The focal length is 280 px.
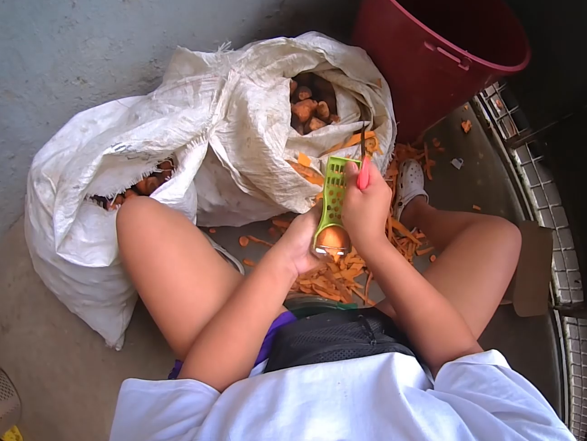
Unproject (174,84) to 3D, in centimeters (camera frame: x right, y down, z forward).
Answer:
(-26.4, -28.7, 51.4)

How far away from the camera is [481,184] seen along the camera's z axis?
0.89 metres

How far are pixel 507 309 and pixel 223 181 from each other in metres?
1.08

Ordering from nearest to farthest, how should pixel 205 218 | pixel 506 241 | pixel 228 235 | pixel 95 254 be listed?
pixel 506 241, pixel 95 254, pixel 205 218, pixel 228 235

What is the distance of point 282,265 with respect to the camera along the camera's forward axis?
350 millimetres

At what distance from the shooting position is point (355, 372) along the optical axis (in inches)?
10.15

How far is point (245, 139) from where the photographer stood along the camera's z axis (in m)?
0.53

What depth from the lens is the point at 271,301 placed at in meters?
0.35

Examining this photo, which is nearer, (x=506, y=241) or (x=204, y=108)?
(x=506, y=241)

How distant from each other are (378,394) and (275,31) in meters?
1.01

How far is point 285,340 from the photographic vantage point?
1.137 feet

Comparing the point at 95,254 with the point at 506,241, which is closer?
the point at 506,241

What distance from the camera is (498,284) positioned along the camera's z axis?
1.172 ft

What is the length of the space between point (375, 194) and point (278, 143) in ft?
0.85

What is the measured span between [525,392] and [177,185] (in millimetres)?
589

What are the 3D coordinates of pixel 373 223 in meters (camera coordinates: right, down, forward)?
(0.096, 0.003, 0.327)

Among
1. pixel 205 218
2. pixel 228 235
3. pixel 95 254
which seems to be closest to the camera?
pixel 95 254

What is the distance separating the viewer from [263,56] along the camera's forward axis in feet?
1.76

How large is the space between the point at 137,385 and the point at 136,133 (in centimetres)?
42.2

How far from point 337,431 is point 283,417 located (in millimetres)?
49

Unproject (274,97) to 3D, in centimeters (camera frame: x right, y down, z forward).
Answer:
(-4.2, -23.9, 51.0)

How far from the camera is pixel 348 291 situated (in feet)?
2.64
